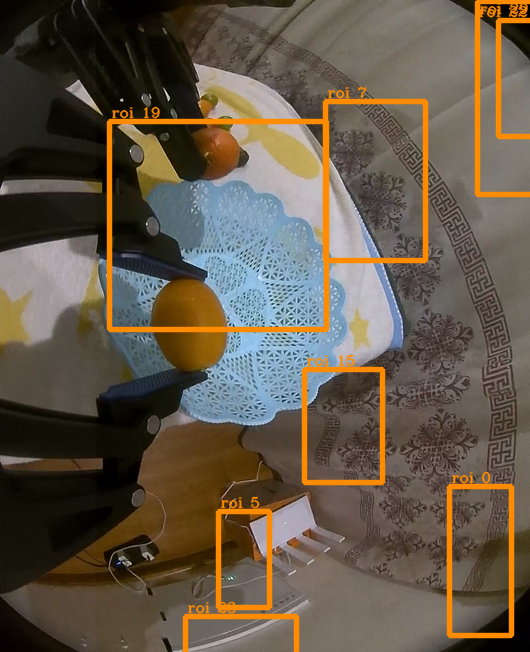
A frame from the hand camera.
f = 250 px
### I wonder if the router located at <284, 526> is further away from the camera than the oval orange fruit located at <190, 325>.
Yes.

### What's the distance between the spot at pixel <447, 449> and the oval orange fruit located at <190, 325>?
42.3 cm.

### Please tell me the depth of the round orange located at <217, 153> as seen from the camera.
12.5 cm.

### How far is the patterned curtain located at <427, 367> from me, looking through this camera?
39.6 cm.

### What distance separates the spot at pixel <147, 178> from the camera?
23.8 cm.

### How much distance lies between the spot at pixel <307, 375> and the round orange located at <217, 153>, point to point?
18.3 cm.

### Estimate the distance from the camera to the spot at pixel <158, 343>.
10.7 cm.

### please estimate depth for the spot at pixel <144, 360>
15.1 cm.

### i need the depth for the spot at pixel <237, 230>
24.7 cm.

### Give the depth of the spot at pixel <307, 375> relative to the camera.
21.1 cm.

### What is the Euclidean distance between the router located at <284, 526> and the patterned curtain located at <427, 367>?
64.9 cm.

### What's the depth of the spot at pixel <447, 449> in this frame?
28.1 cm.

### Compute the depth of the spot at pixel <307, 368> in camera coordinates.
21.7 cm.

